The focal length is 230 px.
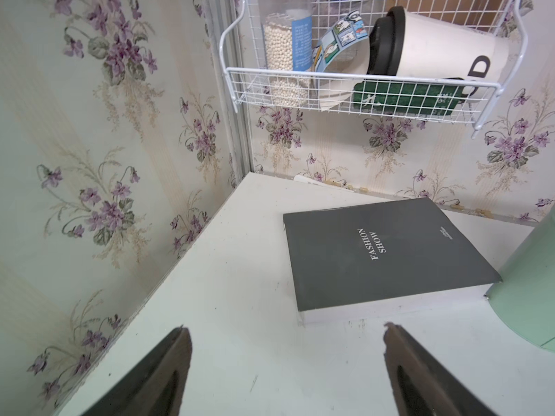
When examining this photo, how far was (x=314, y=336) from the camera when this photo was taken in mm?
299

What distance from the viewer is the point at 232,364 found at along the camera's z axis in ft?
0.934

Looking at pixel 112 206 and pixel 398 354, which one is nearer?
pixel 398 354

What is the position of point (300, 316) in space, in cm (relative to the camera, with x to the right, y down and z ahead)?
(3.2, 13.6, 31.2)

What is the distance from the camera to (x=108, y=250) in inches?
13.44

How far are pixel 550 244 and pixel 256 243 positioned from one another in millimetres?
376

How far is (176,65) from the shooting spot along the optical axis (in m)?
0.388

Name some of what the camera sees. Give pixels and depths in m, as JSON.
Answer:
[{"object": "grey book", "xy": [385, 252], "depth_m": 0.335}]

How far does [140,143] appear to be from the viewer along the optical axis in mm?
358

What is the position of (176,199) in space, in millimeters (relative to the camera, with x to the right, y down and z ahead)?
(-187, -16, 443)

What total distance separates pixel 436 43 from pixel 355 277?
0.854 feet

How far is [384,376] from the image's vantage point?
262 millimetres

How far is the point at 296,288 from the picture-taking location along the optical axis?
0.303 metres

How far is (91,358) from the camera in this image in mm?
344

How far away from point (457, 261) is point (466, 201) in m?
0.228

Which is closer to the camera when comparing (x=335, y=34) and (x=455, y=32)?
(x=455, y=32)

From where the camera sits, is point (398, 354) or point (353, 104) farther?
point (353, 104)

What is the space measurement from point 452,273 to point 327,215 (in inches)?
7.47
